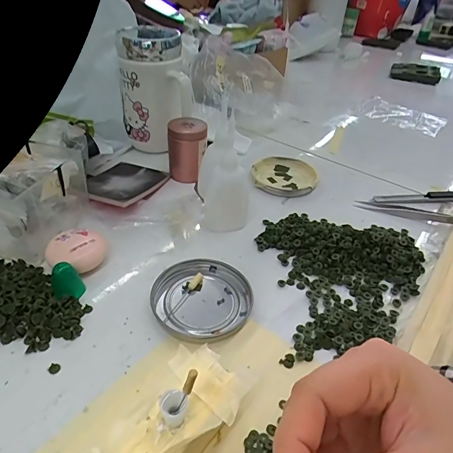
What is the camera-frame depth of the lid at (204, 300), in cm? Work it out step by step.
Edges: (150, 300), (253, 300)
Real size across the line of sight ≈ 8.3 cm
Size in the image = 253 − 150 = 103 px
Focal length ≈ 370 px
Depth = focal length × real size / size in the image = 370 × 8.3 / 103 = 29.8 cm
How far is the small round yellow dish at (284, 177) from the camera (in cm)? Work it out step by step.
Edges: (250, 170), (318, 182)
Real size across the line of sight ≈ 8.5 cm
Size in the image = √((318 − 250)² + (182 − 170)²) = 69 px
Depth = focal length × real size / size in the image = 370 × 8.5 / 69 = 45.6 cm
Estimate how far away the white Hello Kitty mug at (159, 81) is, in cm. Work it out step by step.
Edges: (150, 25), (162, 153)
Real size across the line of sight ≈ 15.8 cm
Size in the image = √((162 − 150)² + (153 − 25)²) = 129 px
Depth = focal length × real size / size in the image = 370 × 15.8 / 129 = 45.3 cm
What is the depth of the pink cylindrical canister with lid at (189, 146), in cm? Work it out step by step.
Edges: (187, 117), (187, 183)
Real size across the line of sight ≈ 7.7 cm
Size in the image = 183 − 117 = 66 px
Depth = focal length × real size / size in the image = 370 × 7.7 / 66 = 43.2 cm
